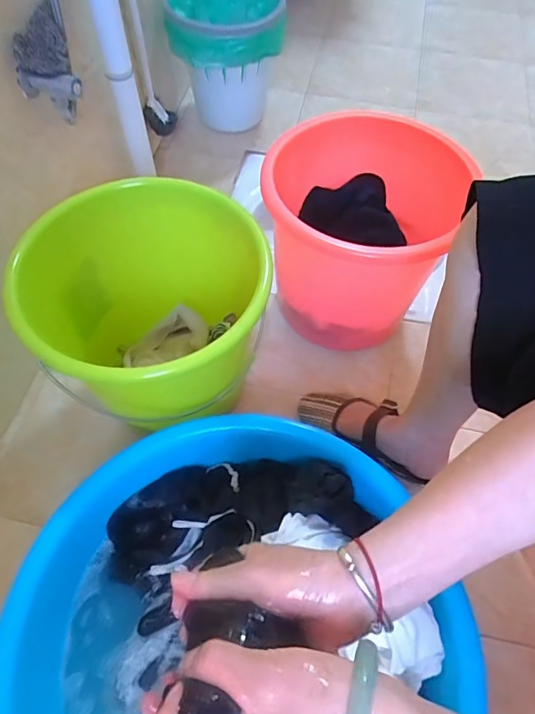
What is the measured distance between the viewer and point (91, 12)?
2.334ft

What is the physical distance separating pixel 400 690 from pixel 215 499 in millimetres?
390

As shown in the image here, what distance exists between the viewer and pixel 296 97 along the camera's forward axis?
1219 mm

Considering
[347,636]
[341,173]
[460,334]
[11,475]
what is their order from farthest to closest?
[341,173] > [11,475] > [460,334] > [347,636]

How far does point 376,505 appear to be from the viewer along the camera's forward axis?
0.584 metres

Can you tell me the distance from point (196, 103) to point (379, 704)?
3.973 ft

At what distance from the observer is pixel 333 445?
59.8cm

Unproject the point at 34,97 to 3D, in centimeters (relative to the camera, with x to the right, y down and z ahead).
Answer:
(-33.5, -37.4, 66.1)

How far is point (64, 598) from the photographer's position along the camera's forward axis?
0.565m

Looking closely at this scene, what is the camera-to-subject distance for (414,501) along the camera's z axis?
12.93 inches

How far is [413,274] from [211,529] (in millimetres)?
425

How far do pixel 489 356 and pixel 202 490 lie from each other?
0.396m

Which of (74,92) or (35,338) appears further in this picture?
(74,92)

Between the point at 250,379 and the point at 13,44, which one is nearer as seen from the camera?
the point at 13,44

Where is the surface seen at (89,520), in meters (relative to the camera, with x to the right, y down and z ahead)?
(-0.225, 0.207, 0.595)

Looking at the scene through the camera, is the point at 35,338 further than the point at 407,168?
No

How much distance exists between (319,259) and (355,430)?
28.5cm

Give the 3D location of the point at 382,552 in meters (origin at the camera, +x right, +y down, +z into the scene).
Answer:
(0.076, 0.129, 0.312)

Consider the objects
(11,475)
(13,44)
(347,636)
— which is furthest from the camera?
(11,475)

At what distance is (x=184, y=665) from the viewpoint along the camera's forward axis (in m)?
0.287

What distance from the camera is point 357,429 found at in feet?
2.432

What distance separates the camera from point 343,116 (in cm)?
71.8

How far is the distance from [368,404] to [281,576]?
1.592 feet
